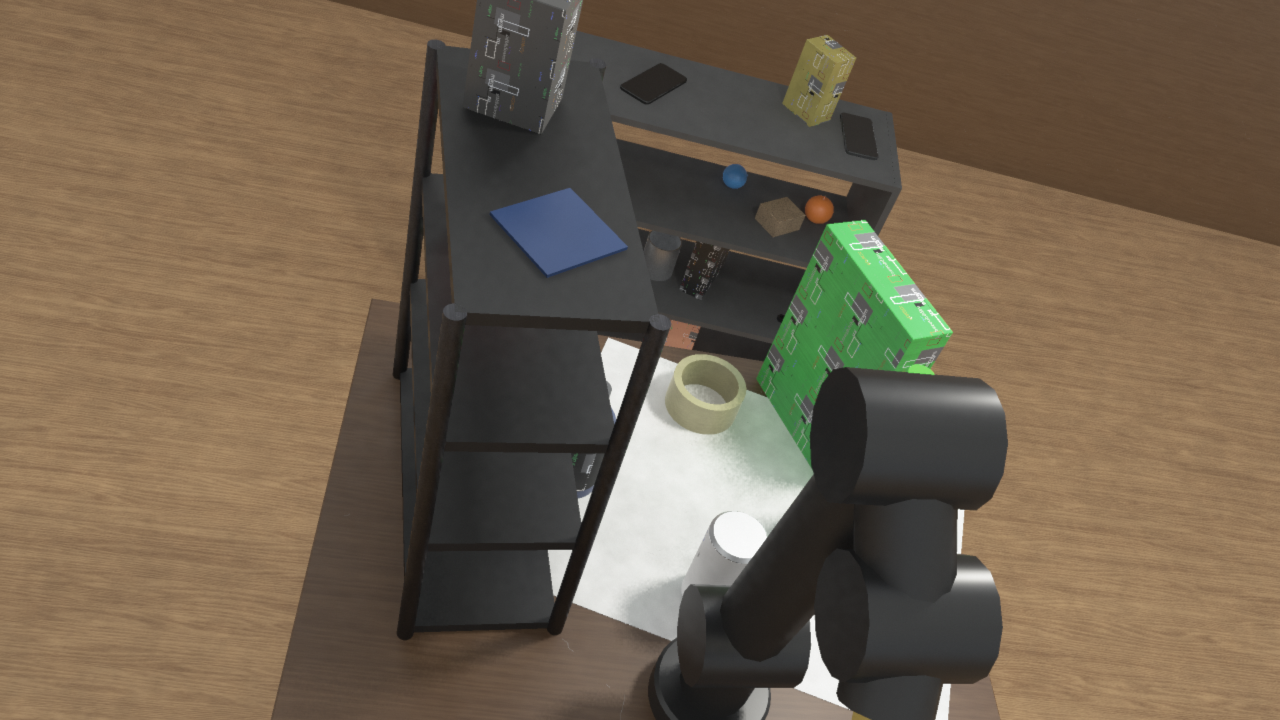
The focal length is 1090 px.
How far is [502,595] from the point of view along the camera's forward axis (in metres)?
1.159

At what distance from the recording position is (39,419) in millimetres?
2284

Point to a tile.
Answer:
(558, 232)

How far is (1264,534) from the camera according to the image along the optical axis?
290.8 centimetres

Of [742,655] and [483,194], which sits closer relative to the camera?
[483,194]

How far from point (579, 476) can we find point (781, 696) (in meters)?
0.327

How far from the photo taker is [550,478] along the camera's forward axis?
1.089 metres

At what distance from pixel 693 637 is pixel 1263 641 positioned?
222.0 cm

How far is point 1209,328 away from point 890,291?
2747 mm

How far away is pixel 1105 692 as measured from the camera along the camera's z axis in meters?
2.438

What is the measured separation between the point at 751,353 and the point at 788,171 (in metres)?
0.908

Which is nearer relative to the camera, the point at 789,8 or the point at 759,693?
the point at 759,693

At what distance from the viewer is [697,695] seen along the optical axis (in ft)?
3.549

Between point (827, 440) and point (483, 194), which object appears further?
point (483, 194)

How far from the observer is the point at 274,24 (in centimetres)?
345.7

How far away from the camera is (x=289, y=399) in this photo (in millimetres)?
2469

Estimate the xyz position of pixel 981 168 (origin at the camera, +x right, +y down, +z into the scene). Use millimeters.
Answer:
(1204, -675, 3850)

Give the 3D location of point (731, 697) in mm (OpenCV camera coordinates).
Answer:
(89, 329, 1065)
